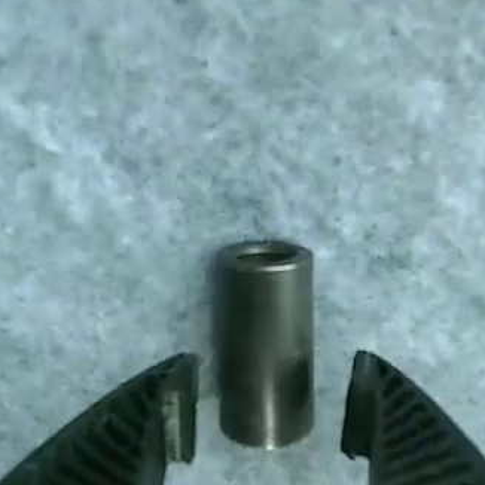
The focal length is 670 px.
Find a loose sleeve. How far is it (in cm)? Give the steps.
Position in the image: (265, 345)
Opposite edges: (261, 241), (261, 447)
Apparent span = 447 - 241 = 206 px
Real span ≈ 3.5 cm
Distance from the camera = focal length * real span / apparent span = 670 * 3.5 / 206 = 11.4 cm
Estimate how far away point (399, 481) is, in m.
0.092
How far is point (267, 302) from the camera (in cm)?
10.7
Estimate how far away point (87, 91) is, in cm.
11.9
